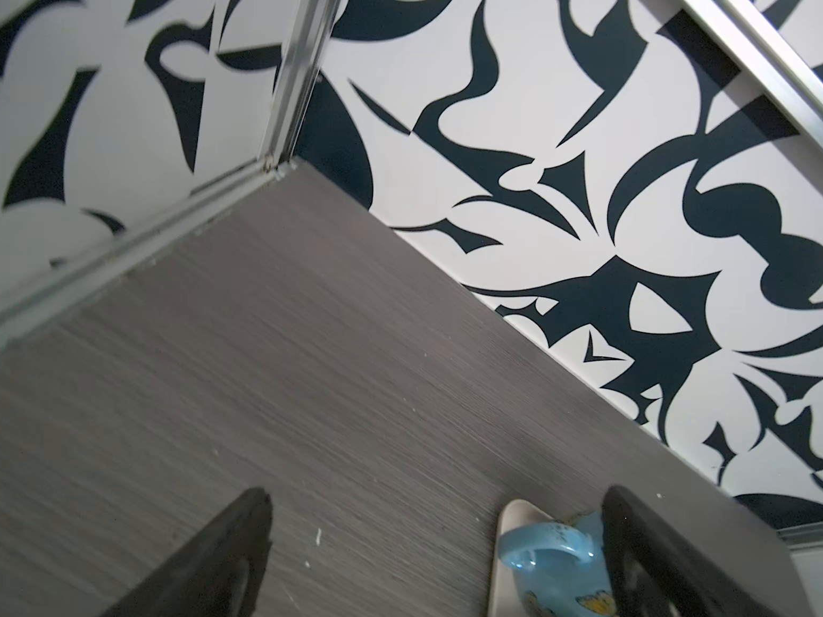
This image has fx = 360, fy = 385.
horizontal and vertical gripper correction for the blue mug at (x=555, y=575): 11.0 centimeters right, then 24.9 centimeters down
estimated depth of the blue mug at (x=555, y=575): 31.2 centimeters
